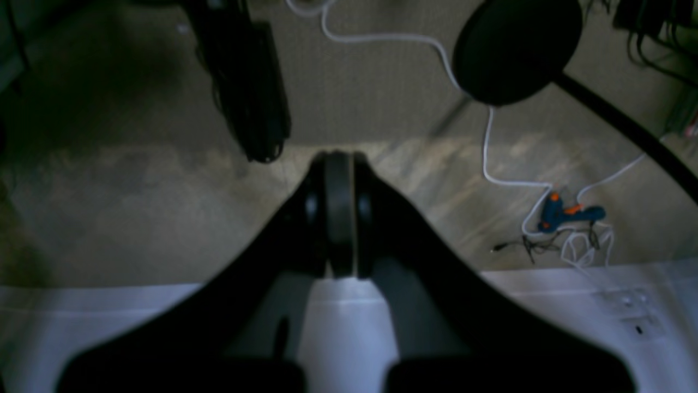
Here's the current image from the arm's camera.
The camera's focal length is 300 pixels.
Prompt: farther from camera: point (441, 184) or point (457, 233)?
Response: Point (457, 233), I'd say.

Prompt: How far from the camera would you say point (436, 194) is, in mm?
Response: It's roughly 815mm from the lens.

Prompt: Guess how far point (135, 258) is from the lens. (Unit: mm)
Response: About 895mm from the camera.

Prompt: Camera-to-point (360, 125) range, in mm?
Response: The camera is 646mm from point (360, 125).

Prompt: What's the distance to point (598, 162) from the camera position, in mm?
Response: It's roughly 785mm from the lens.

Prompt: Say the depth of point (605, 159). (Unit: mm)
Response: Its depth is about 778mm.

Prompt: Please determine how far apart point (135, 258) and point (598, 162) are. (Unit: mm)
Response: Approximately 1337mm.

